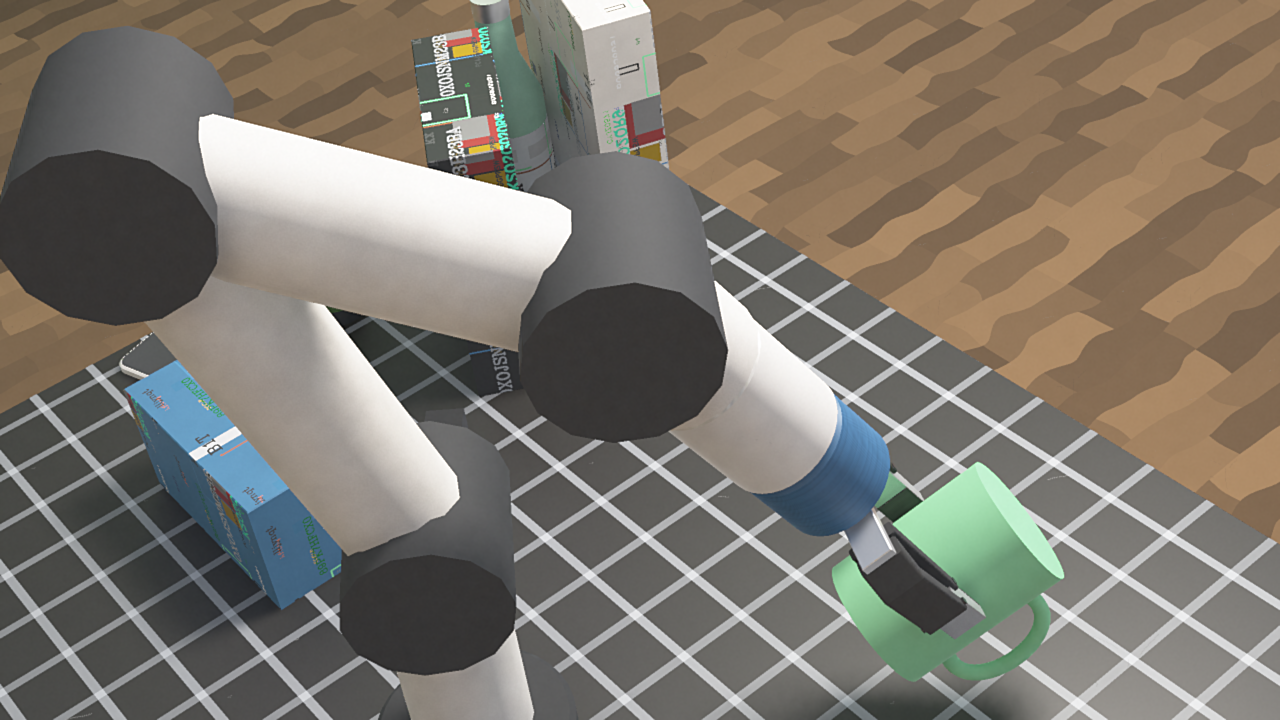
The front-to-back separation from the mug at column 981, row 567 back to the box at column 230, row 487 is 0.19 meters.
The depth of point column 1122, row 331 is 2.62 meters.
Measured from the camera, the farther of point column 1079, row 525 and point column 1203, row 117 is point column 1203, row 117.
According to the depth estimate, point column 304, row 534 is 1.26 meters from the camera.
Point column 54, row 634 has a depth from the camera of 1.29 meters.
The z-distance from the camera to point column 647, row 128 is 1.37 meters.
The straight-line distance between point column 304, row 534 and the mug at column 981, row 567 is 0.48 meters.
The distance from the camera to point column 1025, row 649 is 1.11 meters.
